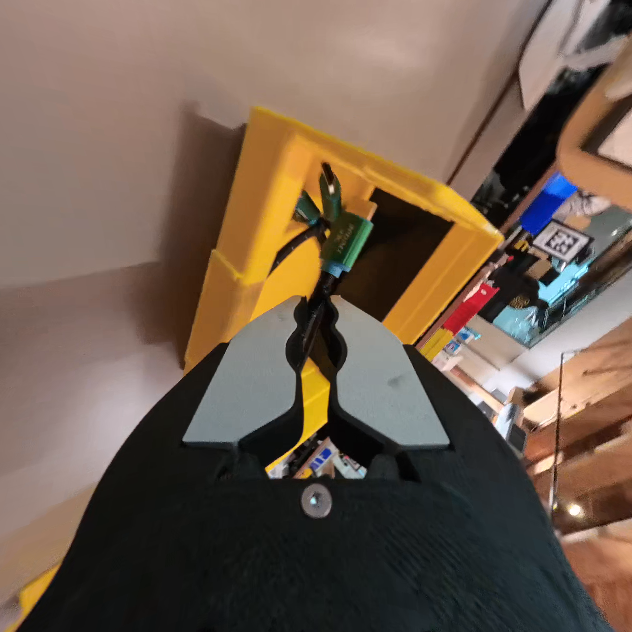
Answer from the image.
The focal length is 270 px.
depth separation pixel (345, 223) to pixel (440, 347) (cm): 168.7
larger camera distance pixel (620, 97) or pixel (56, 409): pixel (620, 97)
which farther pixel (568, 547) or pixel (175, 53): pixel (568, 547)
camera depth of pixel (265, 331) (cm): 10.1
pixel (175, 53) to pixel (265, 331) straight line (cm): 10.6
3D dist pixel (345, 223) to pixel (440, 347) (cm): 189.9
